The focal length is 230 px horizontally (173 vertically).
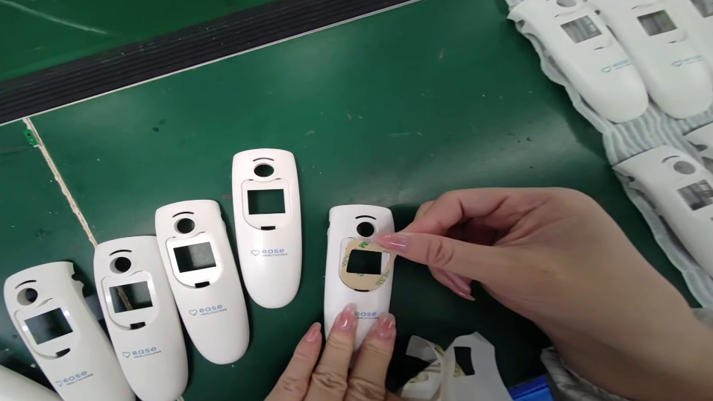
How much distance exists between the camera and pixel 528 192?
0.137 m

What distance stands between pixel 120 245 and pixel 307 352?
5.37 inches

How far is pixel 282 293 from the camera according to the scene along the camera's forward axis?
0.133m

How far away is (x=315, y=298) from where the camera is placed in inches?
5.89

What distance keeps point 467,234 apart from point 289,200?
109mm

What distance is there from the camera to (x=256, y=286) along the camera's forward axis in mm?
129

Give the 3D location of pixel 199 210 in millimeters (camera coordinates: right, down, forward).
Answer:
(-95, 6, 123)

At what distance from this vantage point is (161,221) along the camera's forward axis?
0.374 ft

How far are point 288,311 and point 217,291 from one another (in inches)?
2.02

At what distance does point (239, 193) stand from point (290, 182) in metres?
0.034

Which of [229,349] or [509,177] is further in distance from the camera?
[509,177]

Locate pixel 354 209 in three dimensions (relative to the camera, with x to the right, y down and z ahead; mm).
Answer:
(-2, 8, 157)

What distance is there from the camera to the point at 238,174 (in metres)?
0.136

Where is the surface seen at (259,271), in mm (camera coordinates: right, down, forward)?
(-59, 58, 131)

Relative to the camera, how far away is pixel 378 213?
0.163 m

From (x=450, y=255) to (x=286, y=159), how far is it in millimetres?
114

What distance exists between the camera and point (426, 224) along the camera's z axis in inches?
5.49

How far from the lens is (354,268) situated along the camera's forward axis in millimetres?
164

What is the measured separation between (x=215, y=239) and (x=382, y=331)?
0.397 feet
